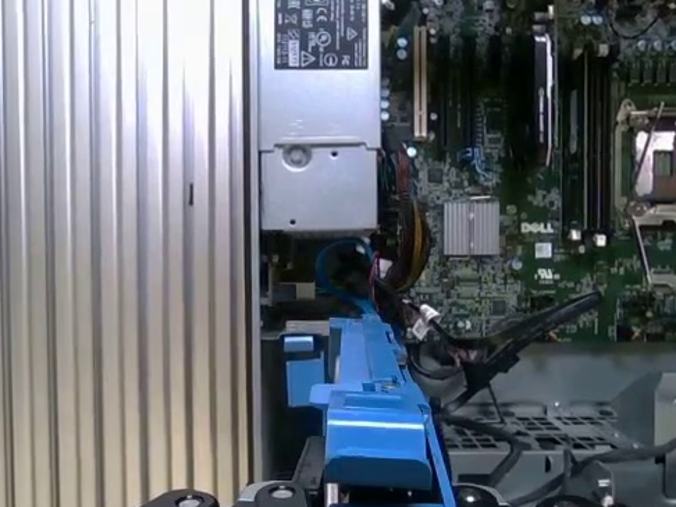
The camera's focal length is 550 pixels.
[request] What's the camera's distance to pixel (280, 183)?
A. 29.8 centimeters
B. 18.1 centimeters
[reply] A
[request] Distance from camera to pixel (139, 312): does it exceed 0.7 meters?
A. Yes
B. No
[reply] B
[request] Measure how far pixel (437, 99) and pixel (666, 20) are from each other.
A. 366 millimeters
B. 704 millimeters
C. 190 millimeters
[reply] C
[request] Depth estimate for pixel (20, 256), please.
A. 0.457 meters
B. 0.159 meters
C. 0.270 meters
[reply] A
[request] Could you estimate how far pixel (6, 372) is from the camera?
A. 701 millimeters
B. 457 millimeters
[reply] B
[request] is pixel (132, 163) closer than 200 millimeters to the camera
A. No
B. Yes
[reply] A
